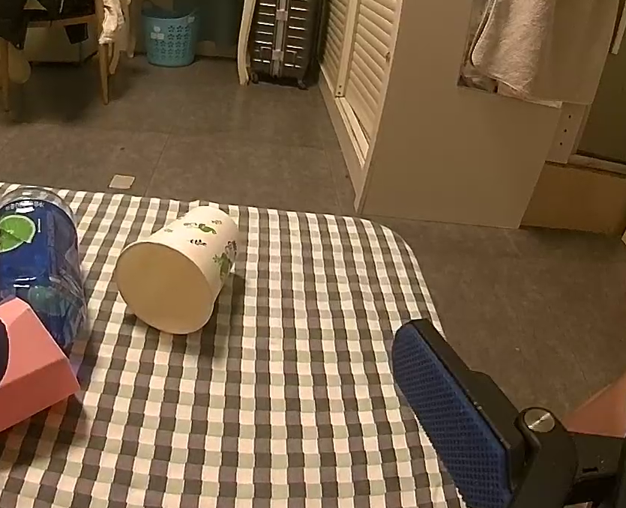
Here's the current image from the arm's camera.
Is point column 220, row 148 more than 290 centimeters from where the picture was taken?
Nope.

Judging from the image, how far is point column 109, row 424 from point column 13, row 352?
7.6 centimeters.

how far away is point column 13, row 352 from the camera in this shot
20.0 centimeters.

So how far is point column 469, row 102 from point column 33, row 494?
134.4 centimeters.

